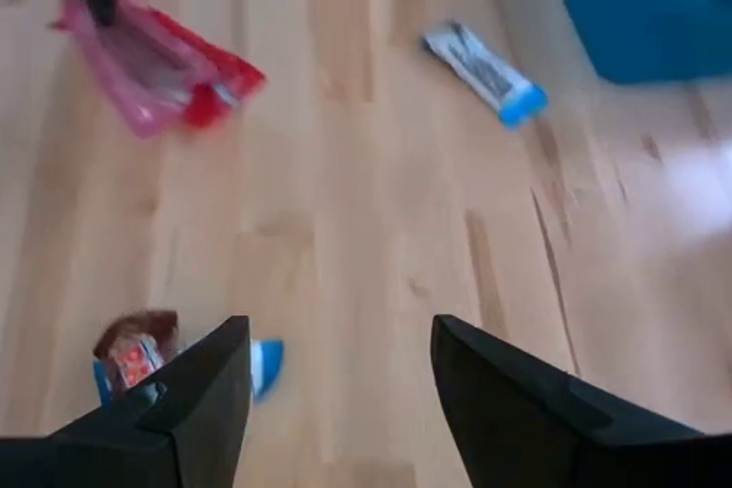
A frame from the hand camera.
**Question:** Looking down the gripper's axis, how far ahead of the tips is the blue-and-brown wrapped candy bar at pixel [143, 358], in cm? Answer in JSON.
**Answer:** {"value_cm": 8.1}

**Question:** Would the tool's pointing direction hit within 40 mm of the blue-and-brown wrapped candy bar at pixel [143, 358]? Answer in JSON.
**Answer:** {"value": false}

